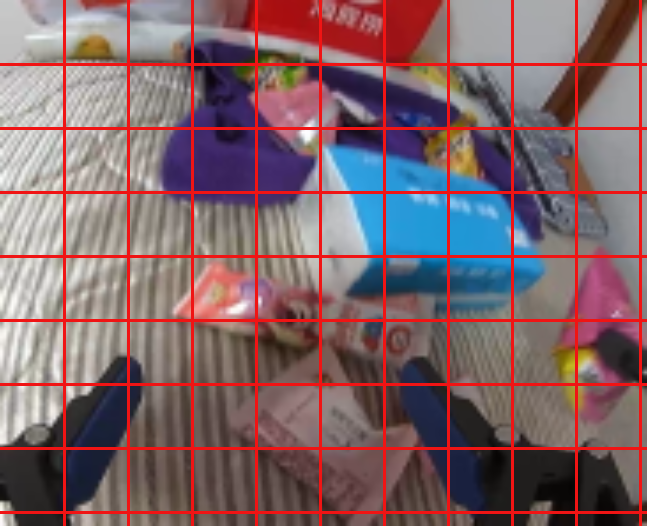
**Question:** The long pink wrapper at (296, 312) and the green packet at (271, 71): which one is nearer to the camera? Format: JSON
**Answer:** {"estimate": "long pink wrapper"}

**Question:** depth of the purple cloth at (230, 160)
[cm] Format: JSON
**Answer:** {"estimate_cm": 19.9}

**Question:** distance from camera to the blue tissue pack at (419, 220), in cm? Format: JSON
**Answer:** {"estimate_cm": 18.0}

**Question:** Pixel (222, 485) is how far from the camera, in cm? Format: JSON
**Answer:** {"estimate_cm": 12.3}

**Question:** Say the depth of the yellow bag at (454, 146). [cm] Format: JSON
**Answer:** {"estimate_cm": 29.8}

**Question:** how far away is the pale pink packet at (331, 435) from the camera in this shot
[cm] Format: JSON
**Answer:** {"estimate_cm": 13.9}

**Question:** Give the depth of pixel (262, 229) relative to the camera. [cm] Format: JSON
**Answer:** {"estimate_cm": 21.8}

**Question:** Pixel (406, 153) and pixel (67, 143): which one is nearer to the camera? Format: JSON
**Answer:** {"estimate": "pixel (67, 143)"}

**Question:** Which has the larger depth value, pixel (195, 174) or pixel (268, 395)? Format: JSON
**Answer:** {"estimate": "pixel (195, 174)"}

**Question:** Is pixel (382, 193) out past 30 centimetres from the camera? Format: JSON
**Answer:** {"estimate": false}

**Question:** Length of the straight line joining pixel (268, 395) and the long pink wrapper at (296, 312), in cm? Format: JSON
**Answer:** {"estimate_cm": 3.9}

